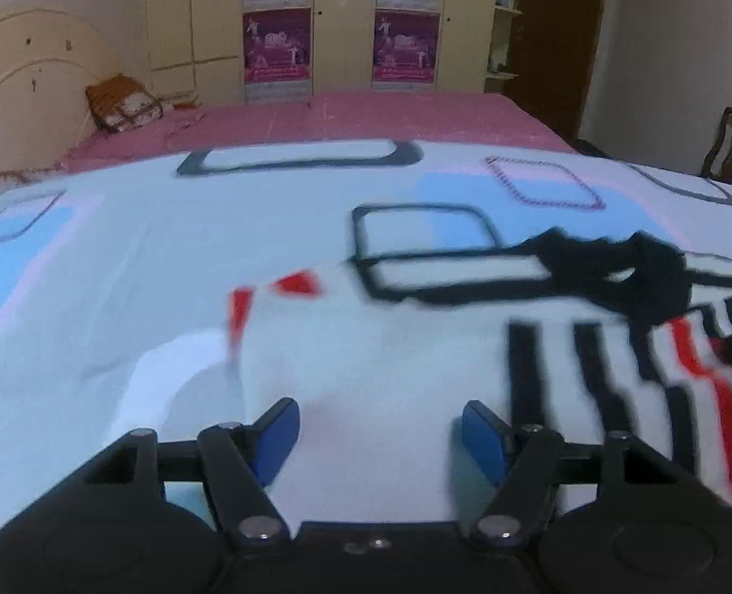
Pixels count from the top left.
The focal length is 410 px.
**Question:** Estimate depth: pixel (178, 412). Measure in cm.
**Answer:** 15.6 centimeters.

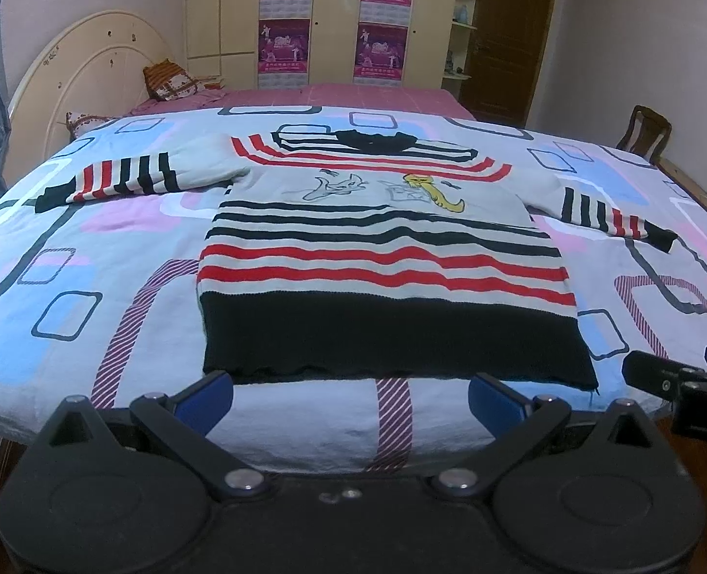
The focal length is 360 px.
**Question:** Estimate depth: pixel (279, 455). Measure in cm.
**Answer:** 23.6 centimeters.

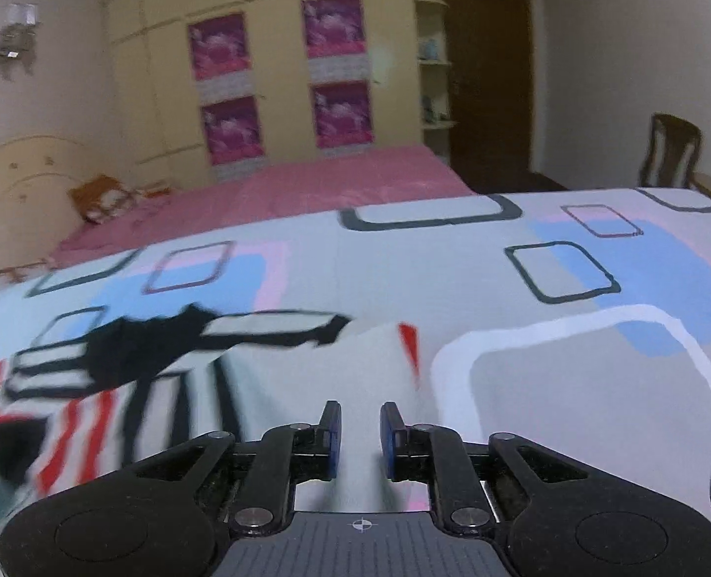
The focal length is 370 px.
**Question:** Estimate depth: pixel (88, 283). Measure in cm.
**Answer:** 46.8 centimeters.

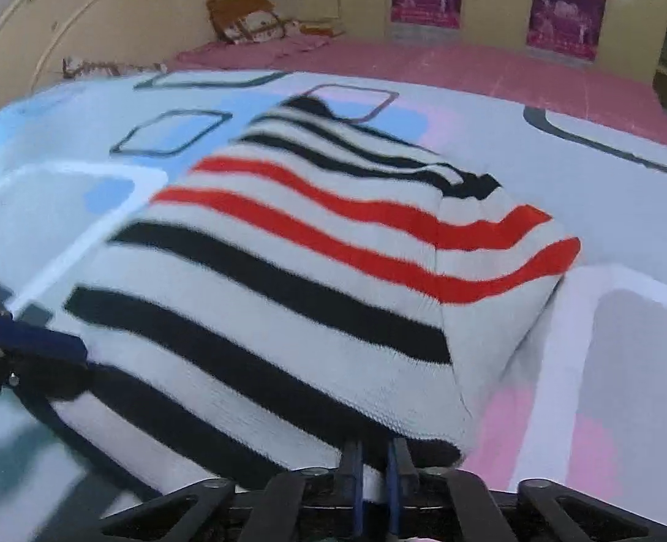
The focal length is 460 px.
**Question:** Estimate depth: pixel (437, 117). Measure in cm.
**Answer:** 47.8 centimeters.

